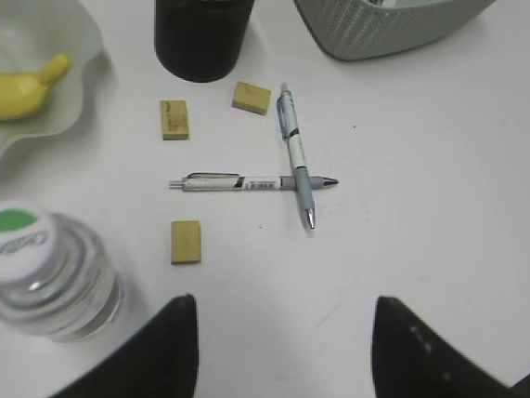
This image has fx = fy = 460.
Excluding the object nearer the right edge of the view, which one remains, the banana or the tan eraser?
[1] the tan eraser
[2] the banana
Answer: 2
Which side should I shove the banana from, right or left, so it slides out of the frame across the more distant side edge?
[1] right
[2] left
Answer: 2
